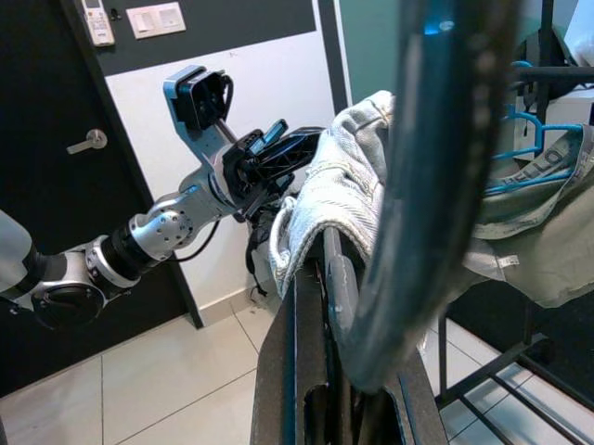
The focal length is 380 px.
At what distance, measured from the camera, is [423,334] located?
0.220 ft

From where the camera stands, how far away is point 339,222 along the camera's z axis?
0.091 m

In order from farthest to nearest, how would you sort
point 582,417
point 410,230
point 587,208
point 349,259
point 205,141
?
1. point 582,417
2. point 587,208
3. point 205,141
4. point 349,259
5. point 410,230

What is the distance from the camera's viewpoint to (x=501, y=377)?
95.7 centimetres

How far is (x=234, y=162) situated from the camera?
35.3 cm

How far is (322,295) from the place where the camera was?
0.250ft

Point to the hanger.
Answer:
(437, 185)

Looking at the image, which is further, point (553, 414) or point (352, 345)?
point (553, 414)

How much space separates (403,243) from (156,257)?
0.380 m

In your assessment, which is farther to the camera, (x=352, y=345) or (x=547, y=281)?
(x=547, y=281)

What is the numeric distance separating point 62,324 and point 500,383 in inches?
37.70

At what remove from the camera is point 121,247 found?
0.386m

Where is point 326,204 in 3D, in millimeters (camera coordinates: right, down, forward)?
(7, -2, 99)

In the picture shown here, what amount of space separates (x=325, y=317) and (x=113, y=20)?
1350 millimetres

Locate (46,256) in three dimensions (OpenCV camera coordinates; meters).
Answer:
(-0.254, 0.044, 0.371)

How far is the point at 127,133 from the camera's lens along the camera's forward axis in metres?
1.252

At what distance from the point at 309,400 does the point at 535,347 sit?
1.098 m

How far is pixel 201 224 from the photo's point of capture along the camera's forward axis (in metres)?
0.391
